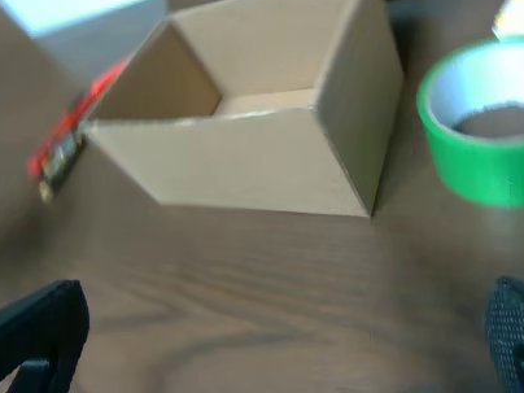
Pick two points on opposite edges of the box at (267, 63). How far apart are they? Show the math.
True span ≈ 21.1 cm
Opposite edges: (134, 56), (402, 72)
Span in the image = √((402 - 134)² + (72 - 56)²) = 268 px
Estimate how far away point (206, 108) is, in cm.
40.7
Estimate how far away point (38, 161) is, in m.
0.495
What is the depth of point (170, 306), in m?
0.285
